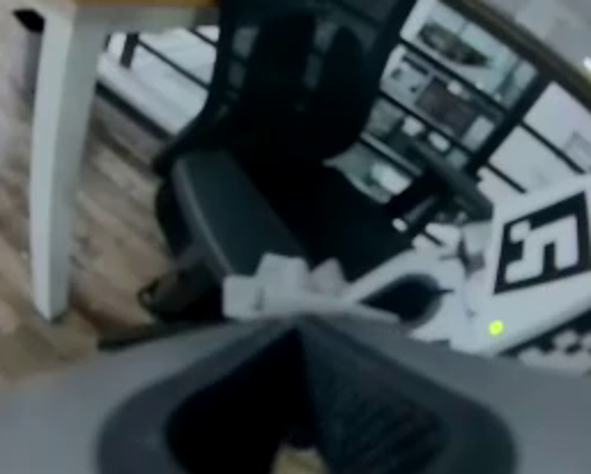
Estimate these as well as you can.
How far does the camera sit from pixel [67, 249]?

about 0.560 m

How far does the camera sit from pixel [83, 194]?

about 0.961 m

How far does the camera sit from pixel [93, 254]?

about 0.869 m

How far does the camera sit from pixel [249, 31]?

about 0.431 m

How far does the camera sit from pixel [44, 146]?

about 0.381 m

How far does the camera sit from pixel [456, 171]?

about 0.733 m

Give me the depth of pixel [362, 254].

about 0.694 m

